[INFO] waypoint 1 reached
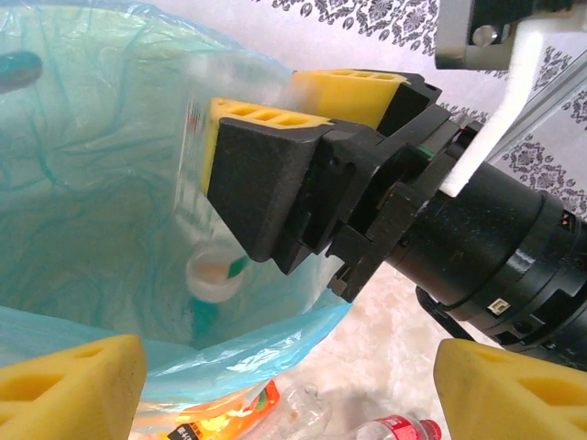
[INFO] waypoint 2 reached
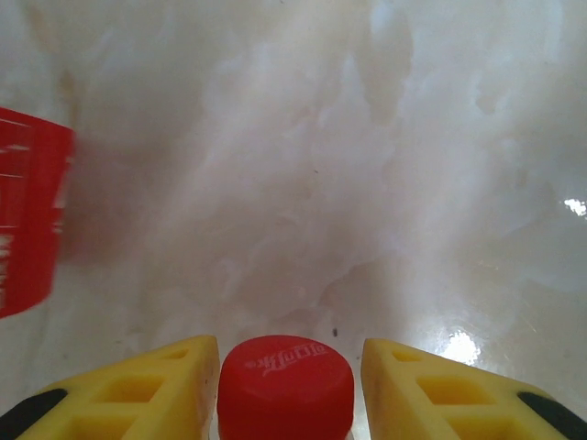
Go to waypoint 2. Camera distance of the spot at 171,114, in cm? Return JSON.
{"value_cm": 10.9}
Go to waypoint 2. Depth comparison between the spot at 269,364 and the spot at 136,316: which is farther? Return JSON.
{"value": "spot at 136,316"}
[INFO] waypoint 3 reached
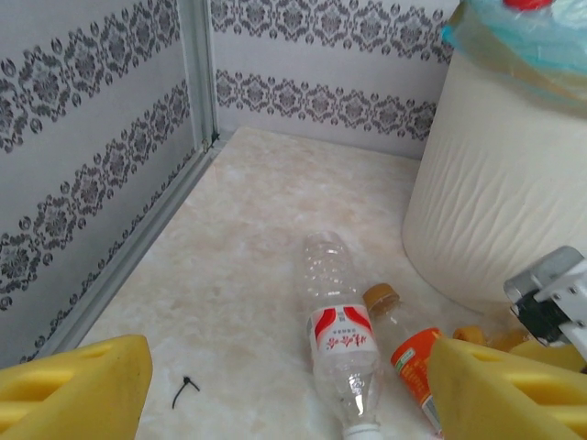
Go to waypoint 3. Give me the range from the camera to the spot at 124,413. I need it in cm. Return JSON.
{"value_cm": 8.1}
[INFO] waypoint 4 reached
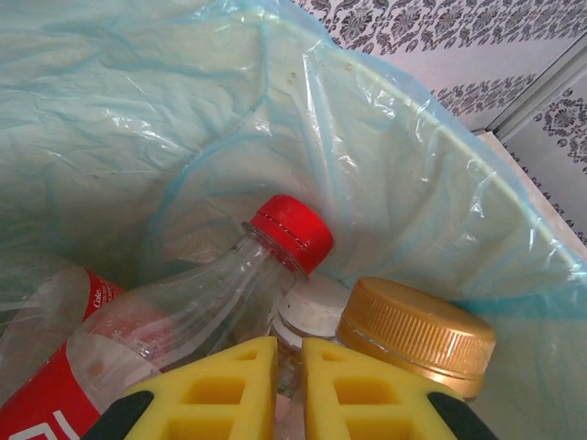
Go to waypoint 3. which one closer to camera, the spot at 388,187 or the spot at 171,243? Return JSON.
{"value": "spot at 171,243"}
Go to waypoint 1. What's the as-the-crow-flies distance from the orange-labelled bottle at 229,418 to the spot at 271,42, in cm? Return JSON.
{"value_cm": 40.2}
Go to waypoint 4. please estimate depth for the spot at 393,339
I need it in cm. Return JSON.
{"value_cm": 8.5}
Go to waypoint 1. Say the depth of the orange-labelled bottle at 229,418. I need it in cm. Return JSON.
{"value_cm": 35.4}
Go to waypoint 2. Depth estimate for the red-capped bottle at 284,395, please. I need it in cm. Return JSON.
{"value_cm": 7.3}
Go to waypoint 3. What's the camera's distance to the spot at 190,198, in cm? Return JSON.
{"value_cm": 54.5}
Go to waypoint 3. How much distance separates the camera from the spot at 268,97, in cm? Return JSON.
{"value_cm": 64.9}
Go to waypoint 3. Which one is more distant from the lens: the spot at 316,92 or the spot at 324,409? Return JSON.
{"value": "spot at 316,92"}
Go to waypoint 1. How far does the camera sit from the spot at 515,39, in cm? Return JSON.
{"value_cm": 9.6}
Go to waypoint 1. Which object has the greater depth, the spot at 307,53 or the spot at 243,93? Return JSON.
{"value": "spot at 307,53"}
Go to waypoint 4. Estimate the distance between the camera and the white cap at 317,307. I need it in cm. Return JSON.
{"value_cm": 12.9}
